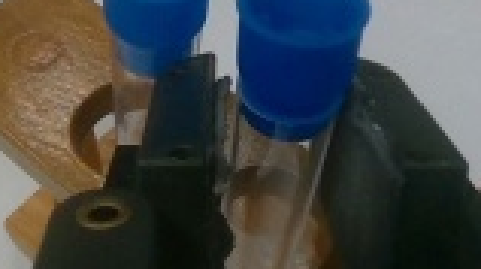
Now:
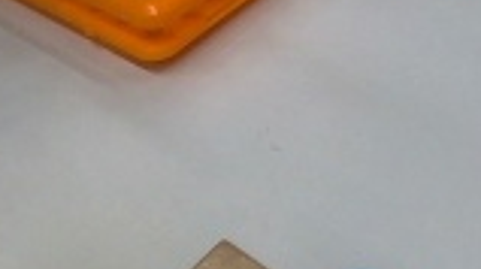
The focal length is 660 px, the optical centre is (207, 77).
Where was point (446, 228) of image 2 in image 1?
hidden
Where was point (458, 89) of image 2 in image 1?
out of view
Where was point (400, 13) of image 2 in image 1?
out of view
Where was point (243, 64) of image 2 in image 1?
out of view
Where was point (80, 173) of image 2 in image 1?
out of view
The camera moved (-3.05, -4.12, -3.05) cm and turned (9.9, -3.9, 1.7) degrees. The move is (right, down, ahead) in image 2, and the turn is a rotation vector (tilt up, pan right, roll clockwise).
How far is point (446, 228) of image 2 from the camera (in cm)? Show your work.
Same point in image 1: hidden, so can't triangulate
Estimated depth ≈ 27.7 cm
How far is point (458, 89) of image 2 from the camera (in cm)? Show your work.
Same point in image 1: out of view, so can't triangulate
Estimated depth ≈ 34.0 cm
